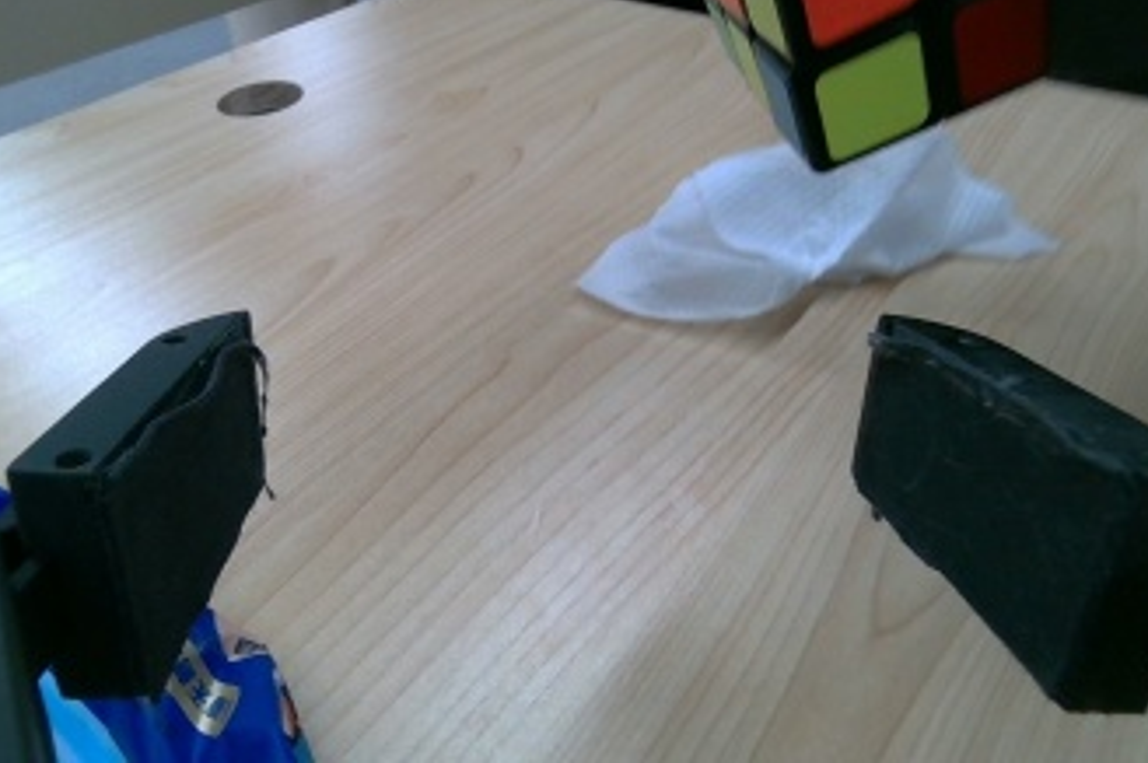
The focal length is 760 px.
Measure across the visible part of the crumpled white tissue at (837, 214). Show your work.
Actual size: about 16.2 cm
Edge pixels: (593, 267), (986, 183)
Size in pixels = sqrt((986 - 593)^2 + (267 - 183)^2) = 402 px
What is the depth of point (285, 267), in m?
0.302
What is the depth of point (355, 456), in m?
0.225
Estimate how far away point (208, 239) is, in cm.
32.3
